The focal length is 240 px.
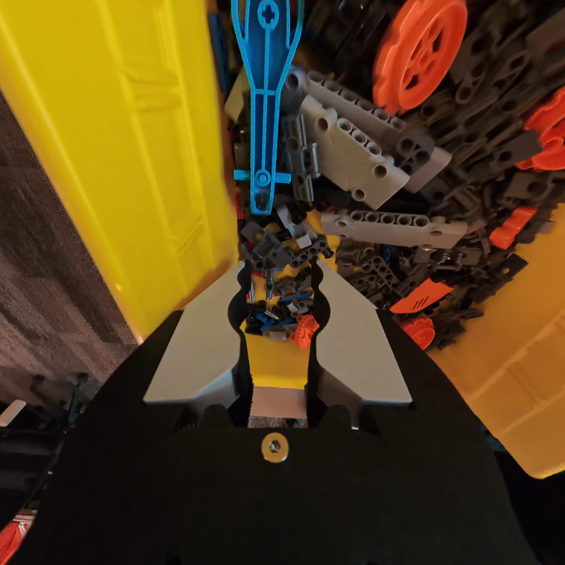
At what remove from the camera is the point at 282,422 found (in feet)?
4.729

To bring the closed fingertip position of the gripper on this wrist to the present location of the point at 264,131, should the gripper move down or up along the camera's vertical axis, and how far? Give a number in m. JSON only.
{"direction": "up", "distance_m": 0.052}

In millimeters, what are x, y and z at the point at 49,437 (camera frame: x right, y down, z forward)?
(-1454, 966, 1482)

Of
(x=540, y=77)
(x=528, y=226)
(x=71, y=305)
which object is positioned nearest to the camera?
(x=540, y=77)

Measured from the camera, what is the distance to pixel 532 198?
0.394 ft

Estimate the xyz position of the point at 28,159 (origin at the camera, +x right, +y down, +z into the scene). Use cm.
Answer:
(-88.3, -43.0, 82.5)

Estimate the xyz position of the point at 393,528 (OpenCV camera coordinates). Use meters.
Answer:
(0.019, 0.041, 0.040)

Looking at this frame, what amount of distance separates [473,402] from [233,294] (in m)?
0.211

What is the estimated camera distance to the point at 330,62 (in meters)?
0.097

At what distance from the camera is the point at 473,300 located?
0.183 metres

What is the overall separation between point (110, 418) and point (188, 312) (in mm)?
41

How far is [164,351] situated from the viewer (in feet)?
0.252

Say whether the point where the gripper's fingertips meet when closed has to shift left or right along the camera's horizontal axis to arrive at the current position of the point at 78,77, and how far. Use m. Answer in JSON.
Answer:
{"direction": "left", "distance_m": 0.041}

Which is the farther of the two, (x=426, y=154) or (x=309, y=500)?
(x=426, y=154)

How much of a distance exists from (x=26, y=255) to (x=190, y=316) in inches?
59.79

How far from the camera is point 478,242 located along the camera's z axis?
14.1cm

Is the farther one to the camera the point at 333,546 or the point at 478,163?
the point at 478,163

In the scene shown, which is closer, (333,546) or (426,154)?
(333,546)

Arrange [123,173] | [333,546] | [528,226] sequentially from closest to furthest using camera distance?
[333,546] → [123,173] → [528,226]

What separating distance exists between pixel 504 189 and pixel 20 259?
1656 mm

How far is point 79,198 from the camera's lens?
53 millimetres

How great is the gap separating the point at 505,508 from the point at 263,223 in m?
0.147

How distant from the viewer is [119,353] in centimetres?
152.4

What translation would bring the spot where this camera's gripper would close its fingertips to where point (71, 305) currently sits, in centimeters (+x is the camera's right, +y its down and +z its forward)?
(-112.8, 13.8, 111.8)

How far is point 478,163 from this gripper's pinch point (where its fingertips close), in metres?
0.111

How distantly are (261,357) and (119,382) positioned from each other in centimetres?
14.4

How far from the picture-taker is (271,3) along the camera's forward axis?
3.23 inches
